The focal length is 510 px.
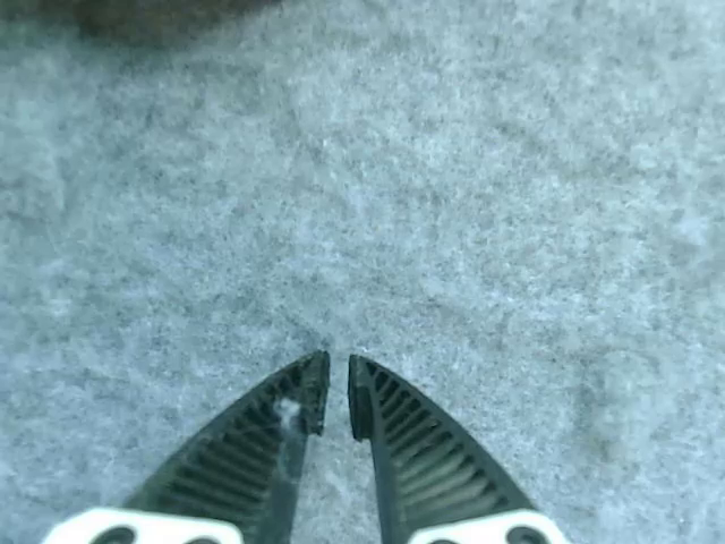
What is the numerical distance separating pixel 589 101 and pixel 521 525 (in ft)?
0.389

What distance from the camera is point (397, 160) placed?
0.140m

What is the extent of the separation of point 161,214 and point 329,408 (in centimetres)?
6.7

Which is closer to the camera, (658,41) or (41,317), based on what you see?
(41,317)

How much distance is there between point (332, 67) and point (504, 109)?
50mm

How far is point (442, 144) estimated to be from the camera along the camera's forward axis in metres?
0.142

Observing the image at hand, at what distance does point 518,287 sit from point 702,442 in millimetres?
64

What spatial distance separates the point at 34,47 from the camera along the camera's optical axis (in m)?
0.138

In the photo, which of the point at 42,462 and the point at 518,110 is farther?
the point at 518,110

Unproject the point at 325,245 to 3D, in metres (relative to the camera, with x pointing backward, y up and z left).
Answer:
(-0.136, 0.007, 0.013)

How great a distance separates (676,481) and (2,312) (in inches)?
7.04

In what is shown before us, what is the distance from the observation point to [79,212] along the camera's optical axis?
13.3cm

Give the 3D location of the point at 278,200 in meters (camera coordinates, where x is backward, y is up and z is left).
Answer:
(-0.137, 0.019, 0.026)

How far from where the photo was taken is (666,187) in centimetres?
14.5

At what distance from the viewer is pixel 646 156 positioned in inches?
5.73

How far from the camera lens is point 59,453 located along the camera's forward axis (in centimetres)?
12.5

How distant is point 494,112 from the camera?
0.473 feet

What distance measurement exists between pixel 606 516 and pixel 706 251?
3.03 inches

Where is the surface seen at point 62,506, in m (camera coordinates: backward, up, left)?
(-0.124, -0.057, 0.076)

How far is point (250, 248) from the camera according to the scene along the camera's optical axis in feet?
0.442
